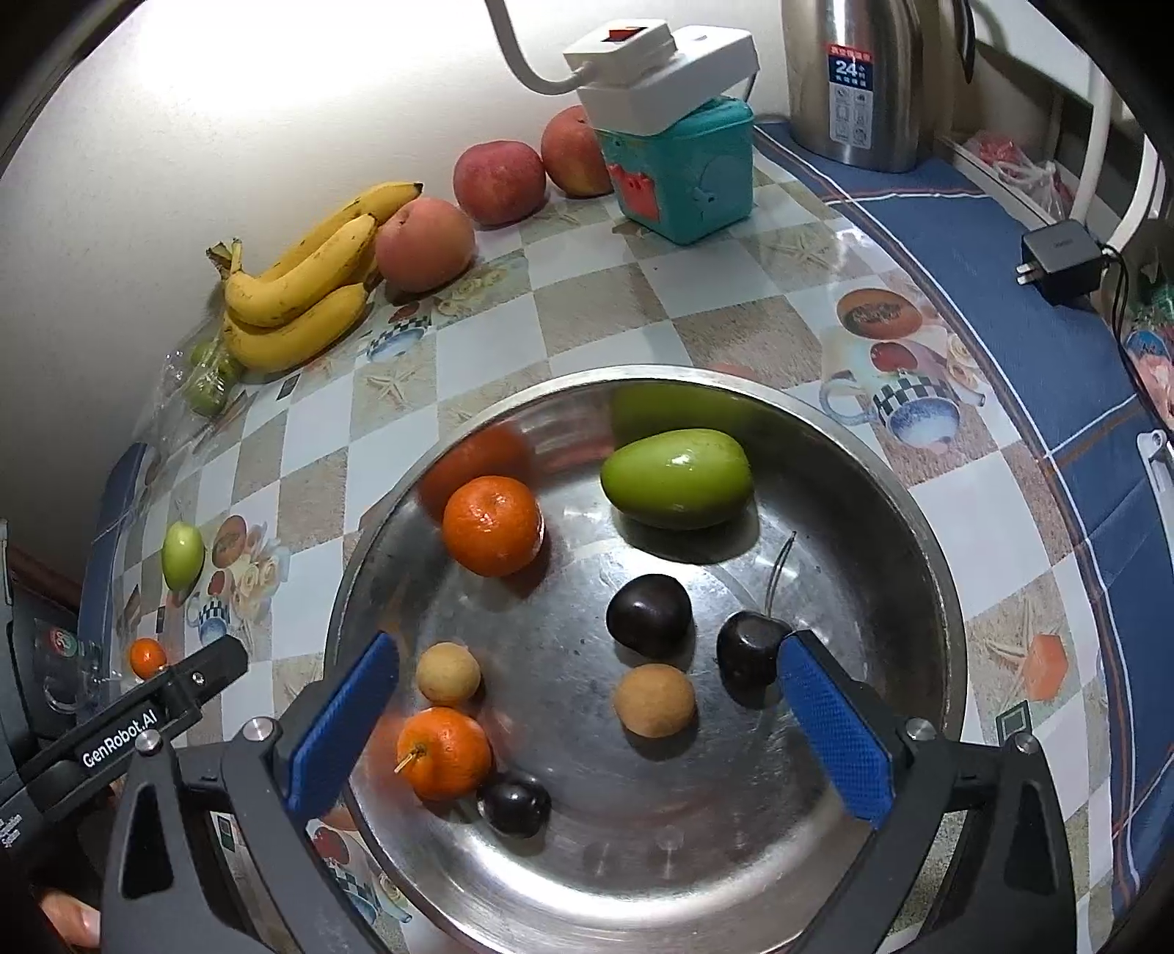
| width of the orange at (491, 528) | 4.0 cm |
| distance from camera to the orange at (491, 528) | 16.4 cm |
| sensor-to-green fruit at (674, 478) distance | 15.1 cm |
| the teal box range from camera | 20.0 cm |
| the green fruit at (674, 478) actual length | 5.3 cm |
